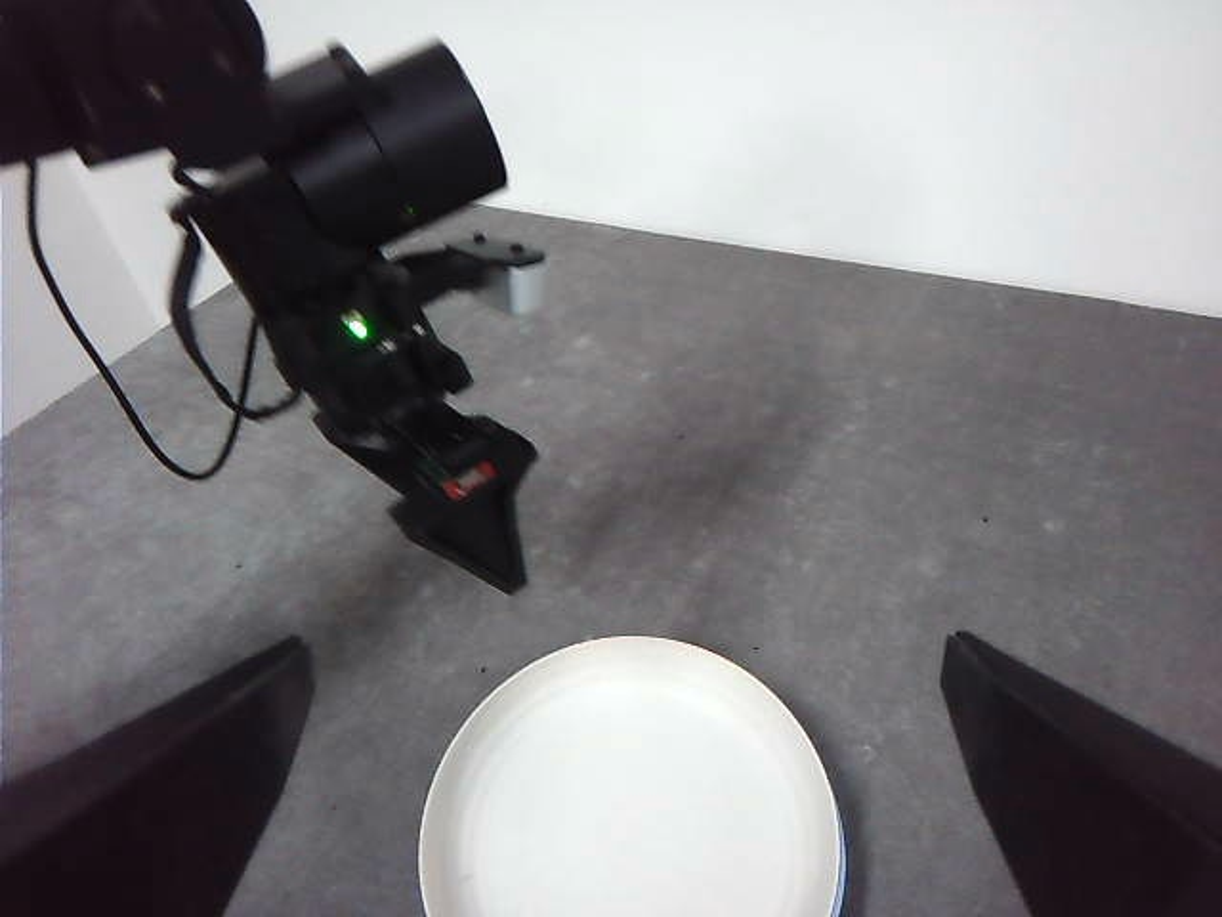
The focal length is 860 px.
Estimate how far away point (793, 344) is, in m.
0.739
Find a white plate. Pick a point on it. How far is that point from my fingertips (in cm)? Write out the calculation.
Where the fingertips would meet: at (633, 662), depth ≈ 12.3 cm
White plate: at (631, 788), depth ≈ 45.7 cm
Ahead = object depth − fingertip depth = 45.7 − 12.3 = 33.4 cm
Right of the fingertips ≈ 0.2 cm
Down from the fingertips ≈ 14.7 cm
Distance = √(ahead² + right² + down²) = √(33.4² + 0.2² + 14.7²) = 36.5 cm
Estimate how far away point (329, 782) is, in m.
0.484
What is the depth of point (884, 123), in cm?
73.6
